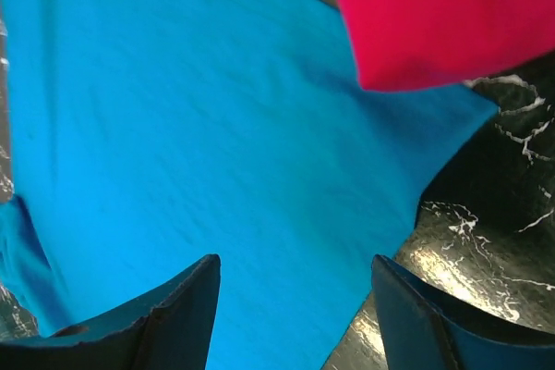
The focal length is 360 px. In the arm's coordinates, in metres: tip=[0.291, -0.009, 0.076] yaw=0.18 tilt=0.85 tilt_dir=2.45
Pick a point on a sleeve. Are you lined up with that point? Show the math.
Sleeve: pixel (416, 39)
Where the gripper would land if lowered vertically: (363, 228)
Gap right in the image ≈ 0.040 m
Gap up in the image ≈ 0.082 m
Image right, in the arm's axes = (cos(yaw), sin(yaw)) = (cos(0.18), sin(0.18)) = (0.984, 0.179)
Image up, in the arm's axes = (-sin(yaw), cos(yaw)) = (-0.179, 0.984)
Move = gap right × image right + gap up × image up = 0.040 × (0.984, 0.179) + 0.082 × (-0.179, 0.984) = (0.025, 0.088) m
New position = tip + move = (0.291, -0.009) + (0.025, 0.088) = (0.316, 0.079) m
Distance to move = √(0.025² + 0.088²) = 0.091 m
Lined up (within 0.02 m)? 0.091 ≥ 0.02, so no
